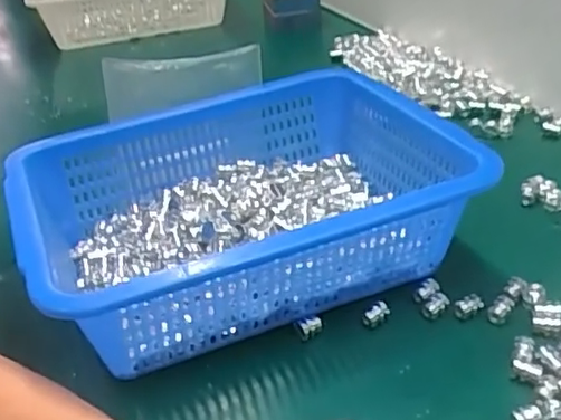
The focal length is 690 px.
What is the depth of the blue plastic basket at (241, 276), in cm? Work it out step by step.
Edge pixels: (31, 302), (490, 149)
True size ≈ 35.1 cm
Apparent size = √((490 - 31)² + (302 - 149)²) = 484 px
Depth = focal length × true size / apparent size = 690 × 35.1 / 484 = 50.0 cm
